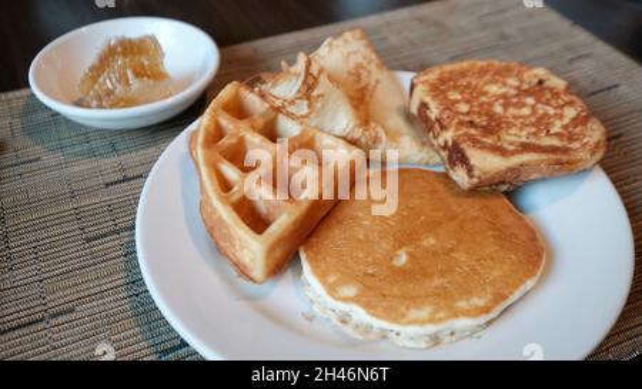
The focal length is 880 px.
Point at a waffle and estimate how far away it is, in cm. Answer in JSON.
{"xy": [251, 190], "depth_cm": 46.1}
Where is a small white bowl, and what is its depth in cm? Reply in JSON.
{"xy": [84, 52], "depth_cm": 61.0}
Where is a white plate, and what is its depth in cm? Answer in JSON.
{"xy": [281, 304], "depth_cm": 43.8}
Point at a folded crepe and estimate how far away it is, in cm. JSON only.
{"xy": [350, 99], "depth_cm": 52.3}
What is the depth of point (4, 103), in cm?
60.2
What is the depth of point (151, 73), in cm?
57.4
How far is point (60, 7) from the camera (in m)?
0.760
